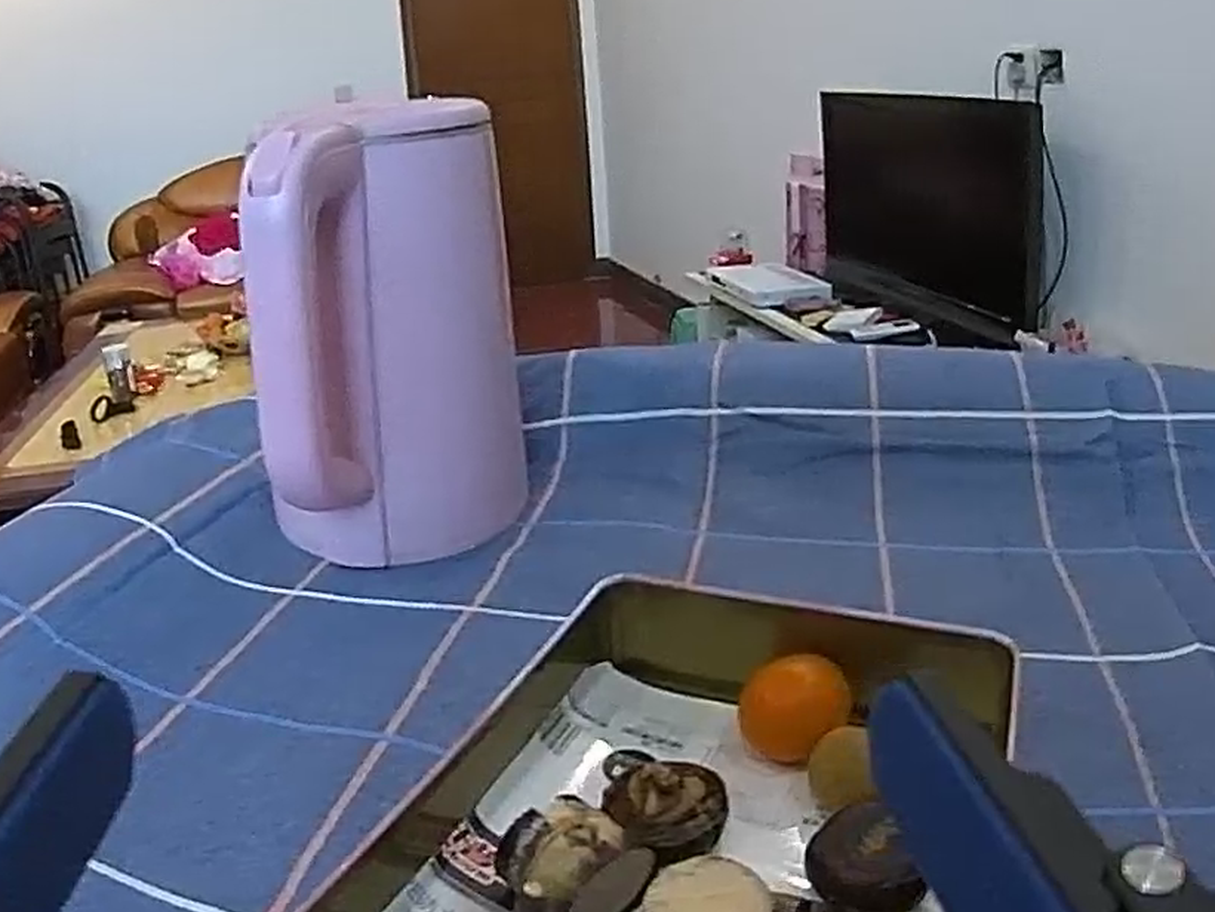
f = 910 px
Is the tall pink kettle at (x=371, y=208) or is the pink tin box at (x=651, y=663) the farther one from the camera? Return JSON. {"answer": "tall pink kettle"}
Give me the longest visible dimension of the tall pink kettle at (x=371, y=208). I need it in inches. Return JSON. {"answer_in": 8.4}
